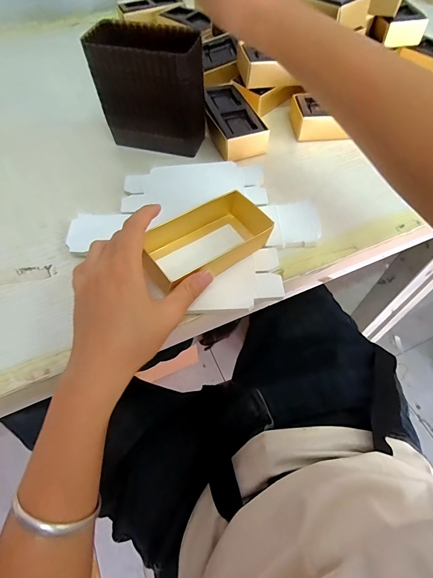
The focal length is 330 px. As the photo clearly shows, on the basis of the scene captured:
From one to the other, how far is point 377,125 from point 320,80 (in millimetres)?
49

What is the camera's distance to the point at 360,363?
1.391 feet

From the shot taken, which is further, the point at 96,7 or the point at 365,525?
the point at 96,7

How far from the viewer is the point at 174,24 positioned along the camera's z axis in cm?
34.2

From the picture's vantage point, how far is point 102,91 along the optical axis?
36.4 centimetres

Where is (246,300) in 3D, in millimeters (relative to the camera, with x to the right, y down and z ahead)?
(26, 10, 293)

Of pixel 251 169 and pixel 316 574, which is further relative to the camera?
pixel 251 169

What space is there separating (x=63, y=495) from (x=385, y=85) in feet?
1.06

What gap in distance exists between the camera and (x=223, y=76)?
1.469 ft

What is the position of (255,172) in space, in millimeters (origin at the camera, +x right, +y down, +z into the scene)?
(45, -134, 378)

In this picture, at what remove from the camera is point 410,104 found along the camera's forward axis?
199mm

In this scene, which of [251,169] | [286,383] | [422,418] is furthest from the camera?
[422,418]

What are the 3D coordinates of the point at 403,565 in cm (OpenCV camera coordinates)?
(10.2, 15.1, 18.0)

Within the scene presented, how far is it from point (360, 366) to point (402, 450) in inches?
4.04

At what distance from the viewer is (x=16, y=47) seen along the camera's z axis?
56.1 cm

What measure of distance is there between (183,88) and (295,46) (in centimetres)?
15.3

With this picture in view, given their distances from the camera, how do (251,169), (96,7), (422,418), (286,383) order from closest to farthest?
1. (251,169)
2. (286,383)
3. (96,7)
4. (422,418)

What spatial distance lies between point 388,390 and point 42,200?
1.544 ft

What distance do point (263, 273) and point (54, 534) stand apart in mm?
241

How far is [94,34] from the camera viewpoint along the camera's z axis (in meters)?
0.34

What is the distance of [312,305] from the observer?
1.725 feet

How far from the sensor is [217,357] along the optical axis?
1.03 metres

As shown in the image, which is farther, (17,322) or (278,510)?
(17,322)
